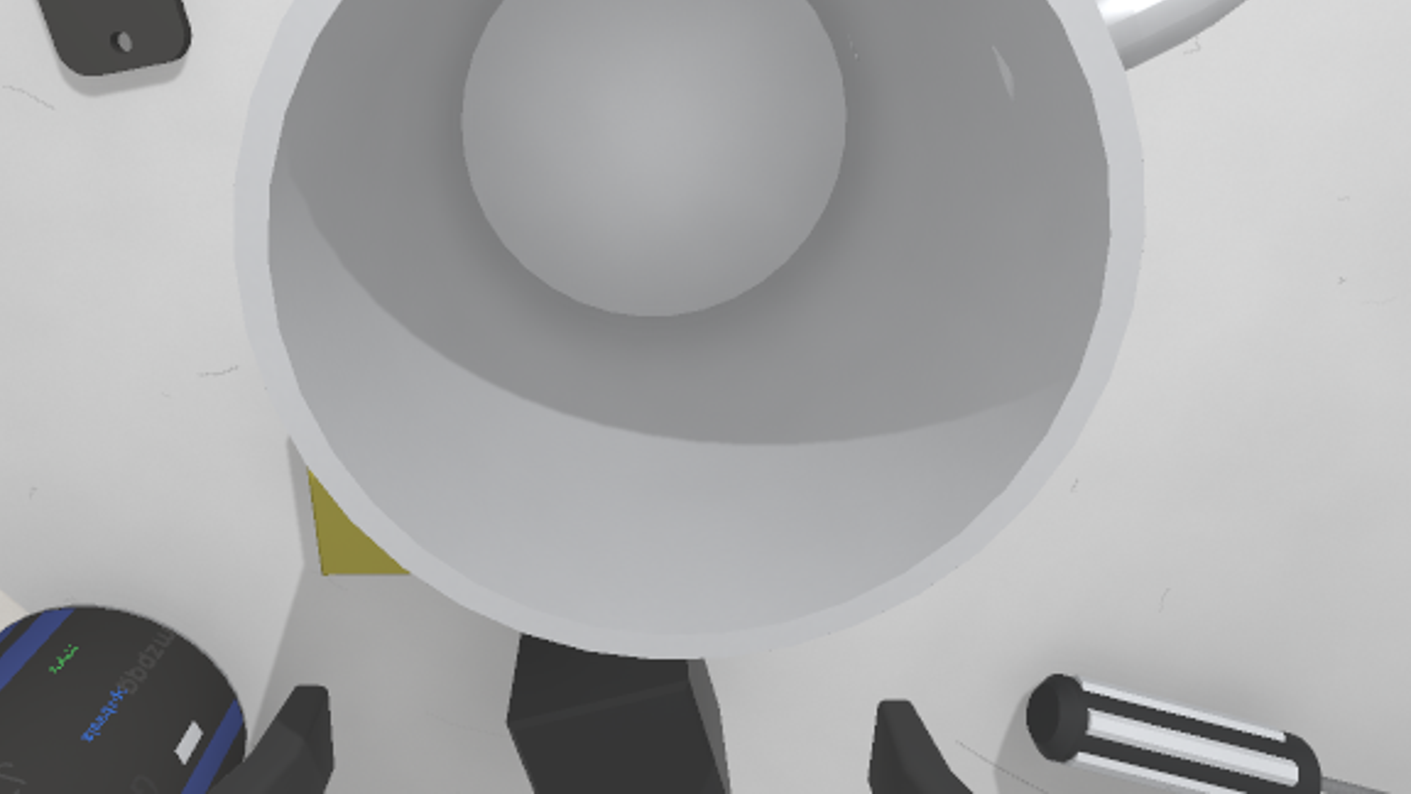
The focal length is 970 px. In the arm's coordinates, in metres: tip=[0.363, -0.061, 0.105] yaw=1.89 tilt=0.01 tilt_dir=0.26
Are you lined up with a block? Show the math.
Block: pixel (616, 724)
Going straight down, the gripper lands at: (608, 564)
Gap right in the image: about 0.003 m
Gap up in the image: about -0.013 m
Image right, in the arm's axes = (cos(yaw), sin(yaw)) = (cos(1.89), sin(1.89)) = (-0.314, 0.949)
Image up, in the arm's axes = (-sin(yaw), cos(yaw)) = (-0.949, -0.314)
Move = gap right * image right + gap up * image up = 0.003 * (-0.314, 0.949) + (-0.013) * (-0.949, -0.314) = (0.011, 0.007) m
Target = tip + move = (0.363, -0.061) + (0.011, 0.007) = (0.374, -0.054) m
Distance to move = sqrt(0.011^2 + 0.007^2) = 0.013 m
Lined up (within 0.02 m)? 0.013 < 0.02, so yes
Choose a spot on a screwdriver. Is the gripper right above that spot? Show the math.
Screwdriver: pixel (1169, 743)
Going straight down, the gripper lands at: (608, 564)
Gap right in the image: about 0.128 m
Gap up in the image: about -0.031 m
Image right, in the arm's axes = (cos(yaw), sin(yaw)) = (cos(1.89), sin(1.89)) = (-0.314, 0.949)
Image up, in the arm's axes = (-sin(yaw), cos(yaw)) = (-0.949, -0.314)
Move = gap right * image right + gap up * image up = 0.128 * (-0.314, 0.949) + (-0.031) * (-0.949, -0.314) = (-0.011, 0.131) m
Target = tip + move = (0.363, -0.061) + (-0.011, 0.131) = (0.352, 0.070) m
Distance to move = sqrt((-0.011)^2 + 0.131^2) = 0.131 m
Lined up (within 0.02 m)? 0.131 >= 0.02, so no
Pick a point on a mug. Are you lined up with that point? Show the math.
Mug: pixel (706, 243)
Going straight down, the gripper lands at: (608, 564)
Gap right in the image: about 0.019 m
Gap up in the image: about 0.077 m
Image right, in the arm's axes = (cos(yaw), sin(yaw)) = (cos(1.89), sin(1.89)) = (-0.314, 0.949)
Image up, in the arm's axes = (-sin(yaw), cos(yaw)) = (-0.949, -0.314)
Move = gap right * image right + gap up * image up = 0.019 * (-0.314, 0.949) + 0.077 * (-0.949, -0.314) = (-0.079, -0.006) m
Target = tip + move = (0.363, -0.061) + (-0.079, -0.006) = (0.284, -0.067) m
Distance to move = sqrt((-0.079)^2 + (-0.006)^2) = 0.079 m
Lined up (within 0.02 m)? 0.079 >= 0.02, so no
